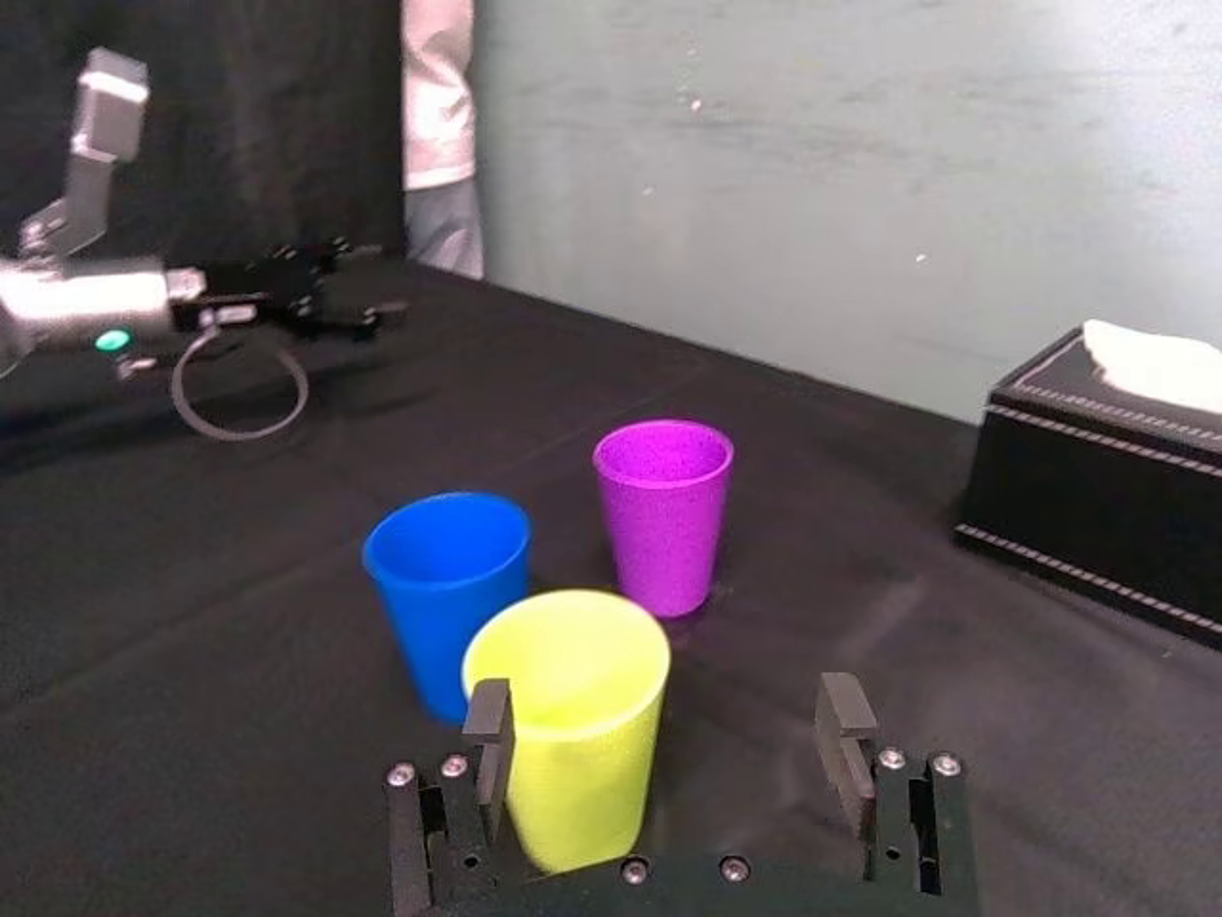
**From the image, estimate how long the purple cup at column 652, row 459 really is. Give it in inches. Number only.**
3.9

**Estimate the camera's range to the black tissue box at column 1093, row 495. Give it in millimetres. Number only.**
355

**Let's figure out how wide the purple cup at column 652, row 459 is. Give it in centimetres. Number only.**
5.4

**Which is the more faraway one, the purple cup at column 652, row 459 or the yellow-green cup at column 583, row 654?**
purple cup

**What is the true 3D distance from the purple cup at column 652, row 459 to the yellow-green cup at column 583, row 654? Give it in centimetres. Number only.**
14.6

